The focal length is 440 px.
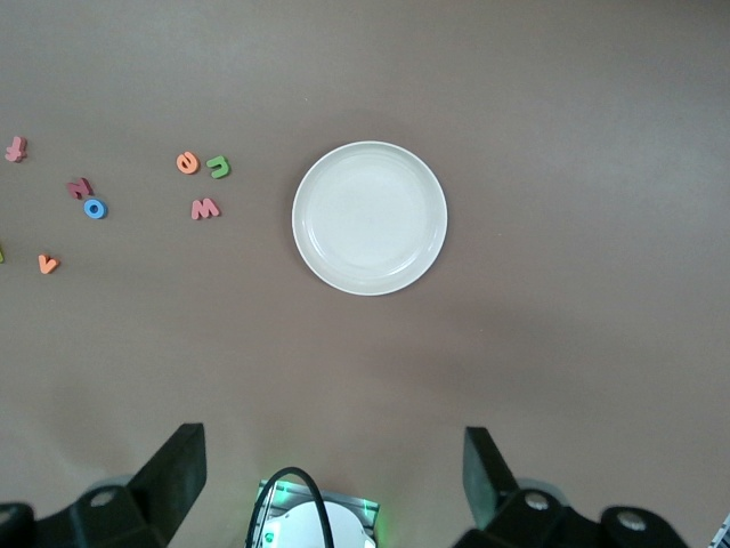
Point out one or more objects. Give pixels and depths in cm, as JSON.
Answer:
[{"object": "beige plate", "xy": [370, 218], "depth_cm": 58.3}]

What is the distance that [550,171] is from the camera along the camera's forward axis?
576 millimetres

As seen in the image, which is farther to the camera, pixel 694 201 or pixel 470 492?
pixel 694 201

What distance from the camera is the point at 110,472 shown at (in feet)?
2.264

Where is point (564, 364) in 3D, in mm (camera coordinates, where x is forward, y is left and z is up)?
(644, -288, -130)

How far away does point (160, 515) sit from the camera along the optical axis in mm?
117

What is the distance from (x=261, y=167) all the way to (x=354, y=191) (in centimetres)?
12.3

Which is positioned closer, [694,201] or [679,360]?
[694,201]

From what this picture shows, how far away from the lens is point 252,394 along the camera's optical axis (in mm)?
656

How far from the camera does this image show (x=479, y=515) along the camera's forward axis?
0.128 m

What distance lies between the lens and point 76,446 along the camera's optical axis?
67.7cm

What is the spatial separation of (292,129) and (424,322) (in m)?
0.315

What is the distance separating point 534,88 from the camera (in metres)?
0.548

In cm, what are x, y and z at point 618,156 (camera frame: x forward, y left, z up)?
(57.1, -32.7, 15.5)

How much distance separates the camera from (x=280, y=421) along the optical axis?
66.8 cm

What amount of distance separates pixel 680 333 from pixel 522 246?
0.275m

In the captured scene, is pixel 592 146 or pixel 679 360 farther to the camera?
pixel 679 360

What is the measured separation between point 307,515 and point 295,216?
0.457 meters
